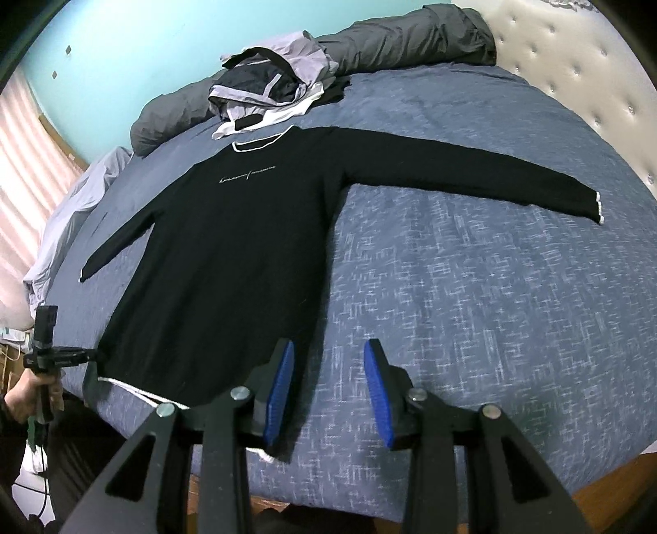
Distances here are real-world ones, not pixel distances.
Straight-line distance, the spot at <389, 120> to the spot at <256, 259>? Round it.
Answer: I'd say 41 centimetres.
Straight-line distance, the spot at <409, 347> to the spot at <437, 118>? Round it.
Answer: I'd say 49 centimetres.
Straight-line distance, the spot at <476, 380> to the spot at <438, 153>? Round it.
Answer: I'd say 33 centimetres.
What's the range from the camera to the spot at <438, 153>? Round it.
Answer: That's 33 centimetres.
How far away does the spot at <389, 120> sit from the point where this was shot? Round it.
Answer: About 46 centimetres.
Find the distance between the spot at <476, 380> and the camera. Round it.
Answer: 17 centimetres.
